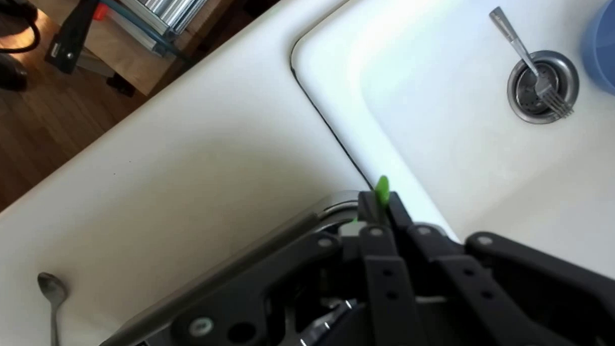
[request] Let me know the depth of the fork located at x=529, y=62. Report lengths in cm. Roughly is fine.
[reply] 58 cm
[request] Estimate, in the real 3D scene, the distance from the fork located at x=529, y=62 to pixel x=455, y=39. Report lengths in cm. Roughly is fine.
[reply] 13 cm
[request] camera to pixel x=340, y=156 distance pls
Report lengths in cm. Roughly is fine.
[reply] 41 cm
